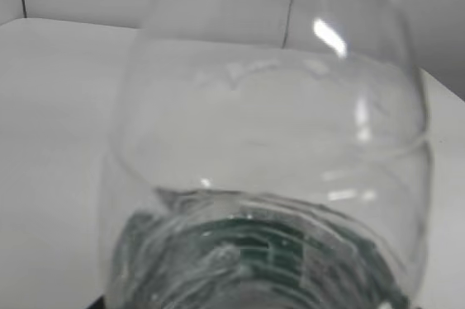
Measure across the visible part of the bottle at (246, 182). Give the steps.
True size ≈ 24.9 cm
Edge pixels: (102, 182), (429, 182)
Size in pixels = 429 - 102 = 327 px
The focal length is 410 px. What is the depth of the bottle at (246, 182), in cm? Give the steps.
Depth = focal length · true size / size in pixels = 410 · 24.9 / 327 = 31.2 cm
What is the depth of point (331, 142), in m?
0.378
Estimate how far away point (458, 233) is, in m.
0.265
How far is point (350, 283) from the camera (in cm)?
10.7
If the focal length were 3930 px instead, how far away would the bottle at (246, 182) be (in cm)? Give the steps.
Depth = focal length · true size / size in pixels = 3930 · 24.9 / 327 = 299.3 cm
